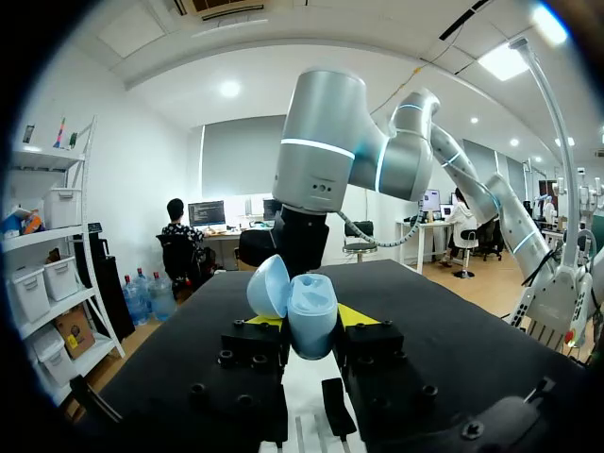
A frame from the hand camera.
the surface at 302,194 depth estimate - 0.22 m.
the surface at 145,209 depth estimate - 1.78 m.
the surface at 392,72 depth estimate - 1.59 m.
